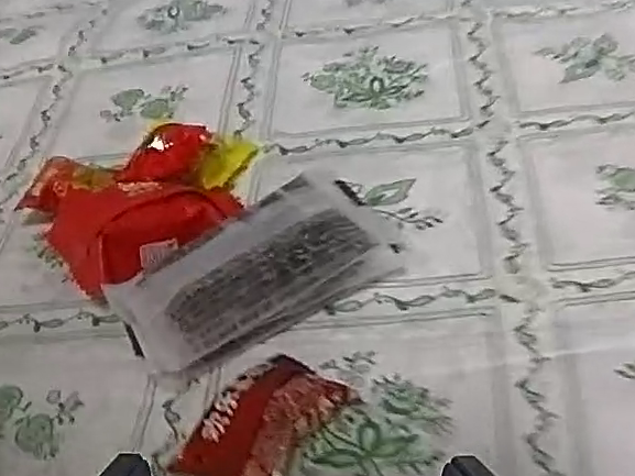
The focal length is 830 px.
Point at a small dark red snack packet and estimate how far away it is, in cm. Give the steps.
Pixel: (243, 445)
Edges: (218, 396), (295, 454)
Size in the image = √((295 - 218)² + (454 - 396)²) = 96 px
Actual size ≈ 2.6 cm
Distance = focal length × actual size / size in the image = 830 × 2.6 / 96 = 22.5 cm
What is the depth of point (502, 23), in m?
0.359
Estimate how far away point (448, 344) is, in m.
0.234
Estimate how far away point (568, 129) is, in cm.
29.6
